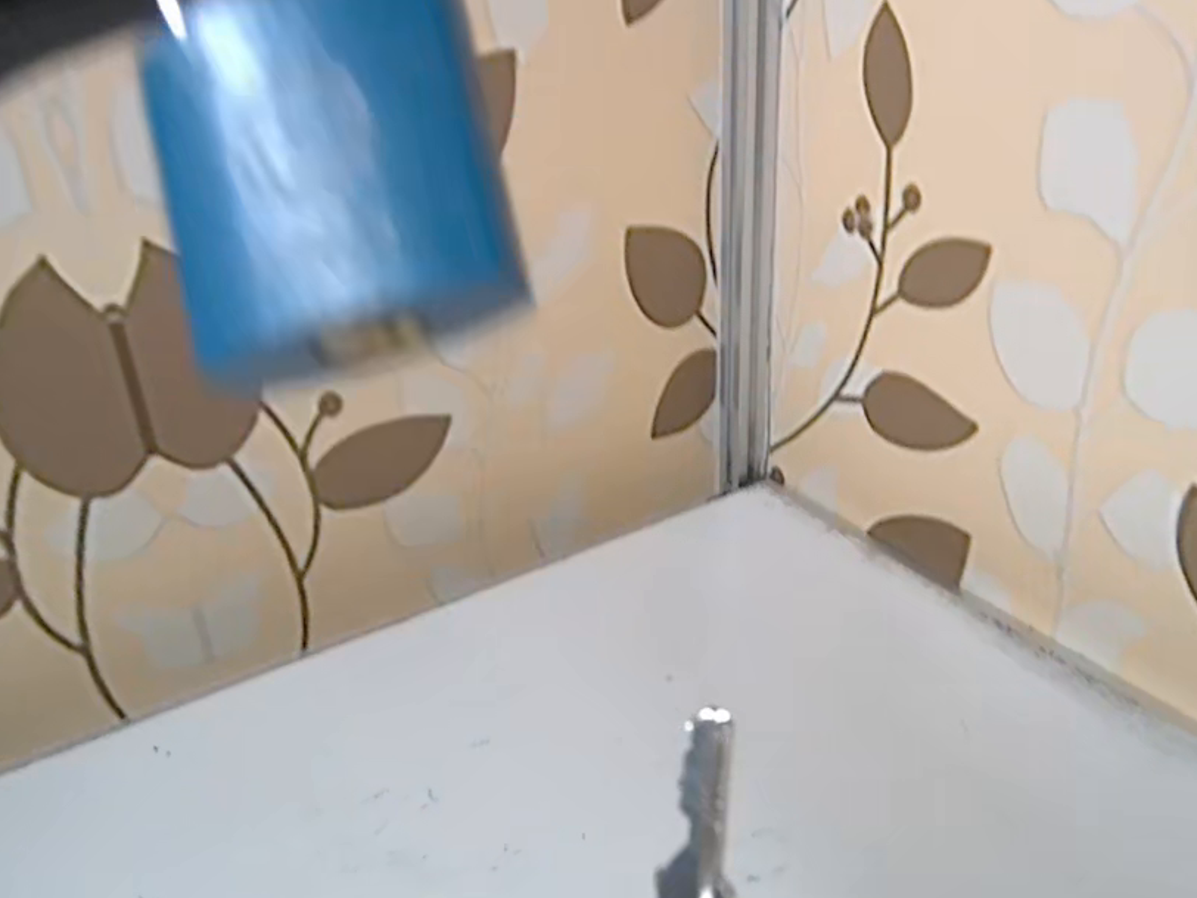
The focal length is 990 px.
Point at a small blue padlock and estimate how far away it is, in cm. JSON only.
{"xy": [333, 193], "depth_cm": 6.8}
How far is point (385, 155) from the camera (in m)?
0.07
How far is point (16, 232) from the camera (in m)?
0.55
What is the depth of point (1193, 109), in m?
0.52
